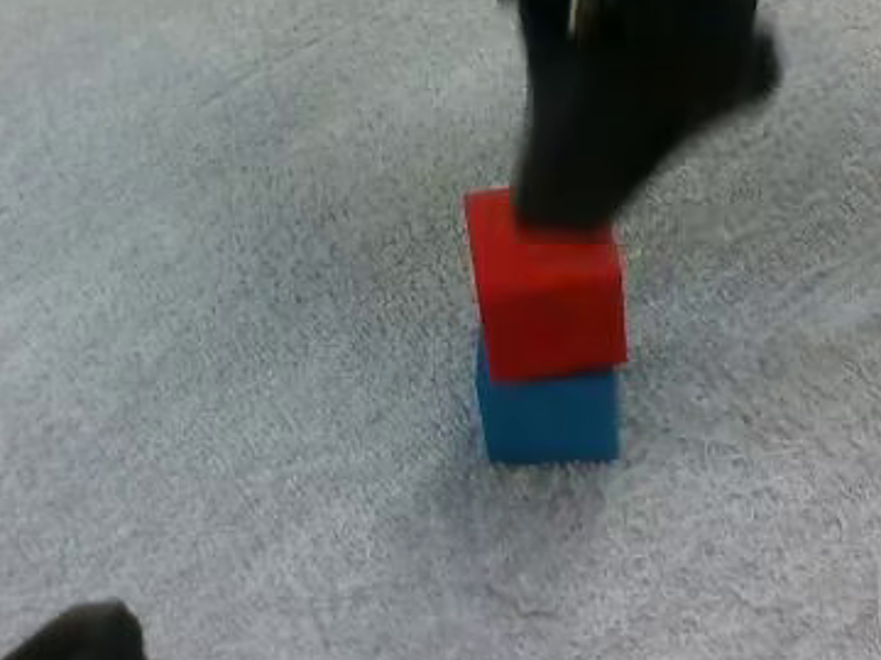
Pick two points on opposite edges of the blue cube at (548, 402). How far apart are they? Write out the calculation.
Physical size ≈ 4.0 cm
Edge pixels: (475, 402), (617, 402)
Apparent size = 617 - 475 = 142 px
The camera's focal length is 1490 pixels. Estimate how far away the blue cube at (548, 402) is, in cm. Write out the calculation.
Distance = focal length · physical size / apparent size = 1490 · 4.0 / 142 = 42.0 cm
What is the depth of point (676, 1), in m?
0.301
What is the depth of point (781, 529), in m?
0.417
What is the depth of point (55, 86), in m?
0.569
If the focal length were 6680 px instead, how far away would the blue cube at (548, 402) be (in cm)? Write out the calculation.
Distance = focal length · physical size / apparent size = 6680 · 4.0 / 142 = 188.2 cm
